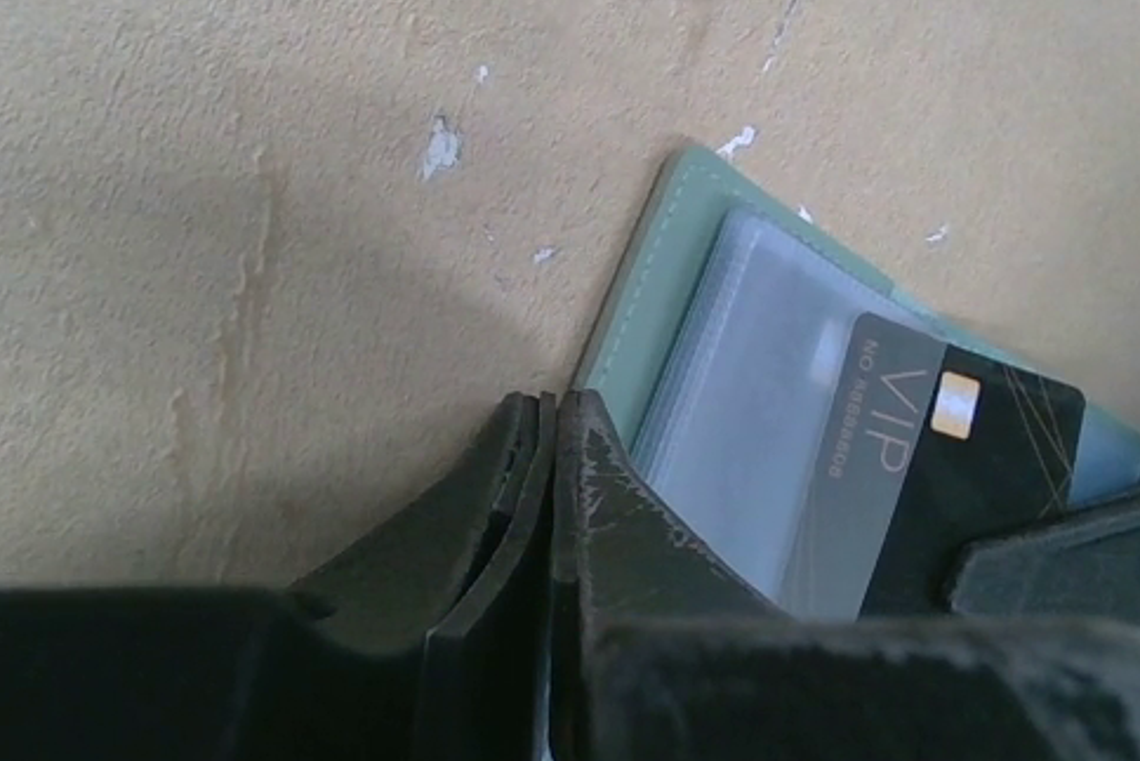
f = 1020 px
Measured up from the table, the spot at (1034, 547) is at 28 millimeters.
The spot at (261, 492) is 0 millimeters above the table.
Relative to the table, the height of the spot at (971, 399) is 17 millimeters.
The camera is 133 millimeters above the table.
